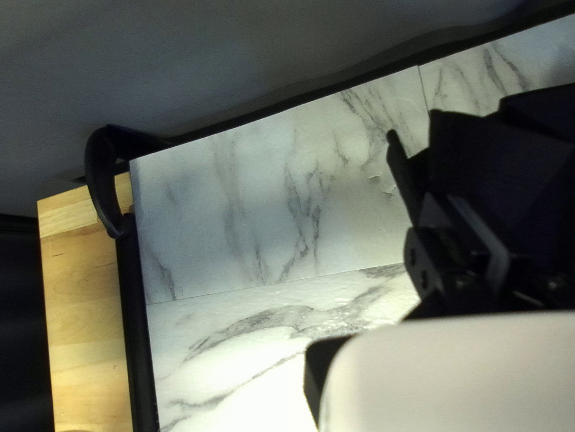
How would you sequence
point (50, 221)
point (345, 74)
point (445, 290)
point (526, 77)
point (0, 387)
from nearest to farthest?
1. point (445, 290)
2. point (526, 77)
3. point (345, 74)
4. point (50, 221)
5. point (0, 387)

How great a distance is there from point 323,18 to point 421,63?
9.3 cm

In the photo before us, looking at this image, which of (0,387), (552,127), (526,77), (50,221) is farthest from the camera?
(0,387)

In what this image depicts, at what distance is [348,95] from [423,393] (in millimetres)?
341

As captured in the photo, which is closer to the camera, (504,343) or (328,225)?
(504,343)

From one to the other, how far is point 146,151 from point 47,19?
192mm

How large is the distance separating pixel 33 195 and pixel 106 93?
1.083 feet

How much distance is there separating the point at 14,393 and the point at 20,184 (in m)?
0.340

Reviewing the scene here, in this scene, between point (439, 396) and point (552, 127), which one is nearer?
point (439, 396)

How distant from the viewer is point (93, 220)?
49.3 cm

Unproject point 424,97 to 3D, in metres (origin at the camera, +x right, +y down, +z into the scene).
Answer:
(0.110, -0.096, 0.354)

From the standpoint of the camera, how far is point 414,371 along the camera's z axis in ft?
0.225

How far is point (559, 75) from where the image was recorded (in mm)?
319

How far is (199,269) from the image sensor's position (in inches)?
16.63

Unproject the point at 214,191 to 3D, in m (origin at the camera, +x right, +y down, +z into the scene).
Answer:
(-0.072, -0.024, 0.423)

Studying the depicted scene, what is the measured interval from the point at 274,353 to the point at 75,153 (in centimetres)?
33.1

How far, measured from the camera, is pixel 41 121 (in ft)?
1.377

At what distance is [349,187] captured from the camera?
372 mm

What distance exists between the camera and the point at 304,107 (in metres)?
0.394

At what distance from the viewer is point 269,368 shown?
0.386 m

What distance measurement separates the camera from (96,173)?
43.5 cm

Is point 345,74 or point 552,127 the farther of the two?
point 345,74

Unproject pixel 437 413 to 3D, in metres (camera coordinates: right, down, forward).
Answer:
(0.022, 0.029, 0.063)
